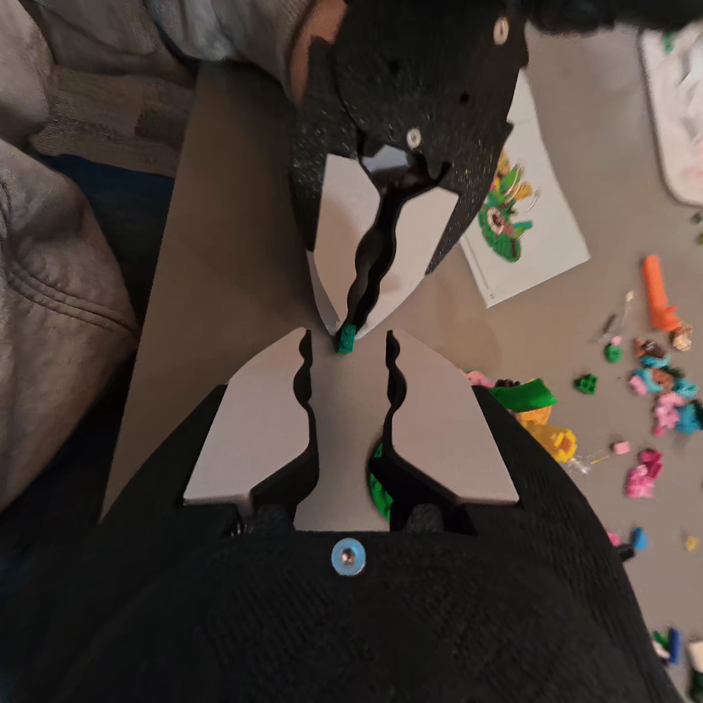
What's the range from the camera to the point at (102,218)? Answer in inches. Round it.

10

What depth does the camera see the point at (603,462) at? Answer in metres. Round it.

0.24

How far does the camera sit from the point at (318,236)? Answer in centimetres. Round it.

14

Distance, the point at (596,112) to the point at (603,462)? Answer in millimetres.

330

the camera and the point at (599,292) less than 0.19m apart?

No.

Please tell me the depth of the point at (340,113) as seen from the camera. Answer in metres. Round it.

0.11

